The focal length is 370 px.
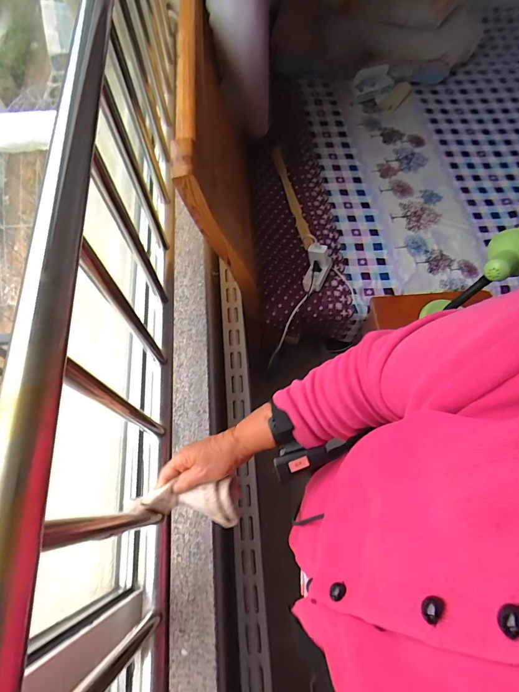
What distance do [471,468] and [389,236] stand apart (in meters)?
1.159

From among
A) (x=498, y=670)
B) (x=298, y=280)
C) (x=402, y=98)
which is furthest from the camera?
(x=402, y=98)

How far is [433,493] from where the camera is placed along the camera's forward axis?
223 millimetres

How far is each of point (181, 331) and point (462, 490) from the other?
2.214ft

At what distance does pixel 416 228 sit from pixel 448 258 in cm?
15.3

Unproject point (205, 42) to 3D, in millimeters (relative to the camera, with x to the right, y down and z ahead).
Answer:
(-136, -768, 934)

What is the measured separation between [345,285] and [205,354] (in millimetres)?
548

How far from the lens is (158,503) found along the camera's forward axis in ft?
1.653

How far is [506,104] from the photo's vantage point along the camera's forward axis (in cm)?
145.2

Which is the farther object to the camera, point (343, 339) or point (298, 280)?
point (343, 339)

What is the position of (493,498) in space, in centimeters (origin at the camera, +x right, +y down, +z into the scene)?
(11.7, 7.6, 18.5)

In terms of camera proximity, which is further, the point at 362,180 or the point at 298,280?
the point at 362,180

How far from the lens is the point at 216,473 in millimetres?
485

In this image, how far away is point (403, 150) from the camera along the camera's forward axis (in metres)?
1.370

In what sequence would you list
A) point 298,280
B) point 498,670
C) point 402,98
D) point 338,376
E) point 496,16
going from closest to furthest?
1. point 498,670
2. point 338,376
3. point 298,280
4. point 402,98
5. point 496,16

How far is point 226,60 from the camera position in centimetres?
97.6

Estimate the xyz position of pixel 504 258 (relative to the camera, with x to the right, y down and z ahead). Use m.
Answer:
(0.524, -0.187, 0.788)

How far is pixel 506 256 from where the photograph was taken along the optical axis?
2.590 ft

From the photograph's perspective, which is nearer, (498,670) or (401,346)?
(498,670)

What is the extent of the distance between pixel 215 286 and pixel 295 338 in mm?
318

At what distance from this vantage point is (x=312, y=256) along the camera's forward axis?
1.102 m

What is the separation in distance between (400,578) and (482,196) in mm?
1424

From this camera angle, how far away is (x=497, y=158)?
133.9cm
